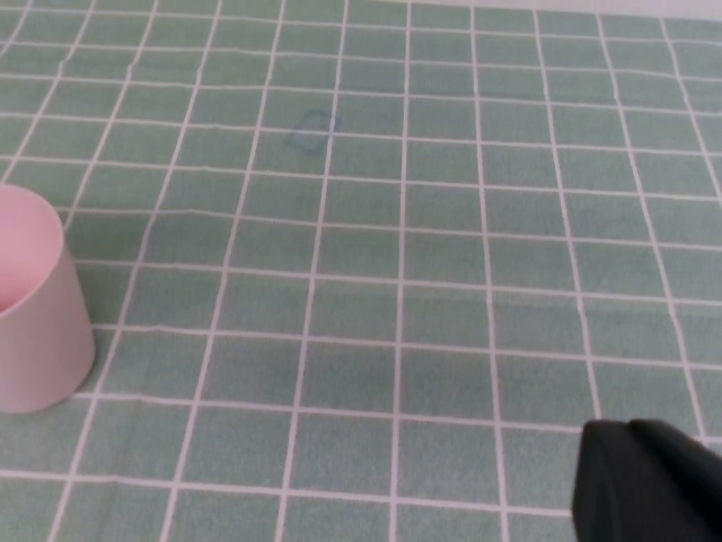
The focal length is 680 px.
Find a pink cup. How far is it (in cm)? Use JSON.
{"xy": [46, 332], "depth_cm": 28.3}
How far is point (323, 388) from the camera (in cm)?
33.6
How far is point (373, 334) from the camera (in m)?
0.356
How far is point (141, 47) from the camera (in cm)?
49.6
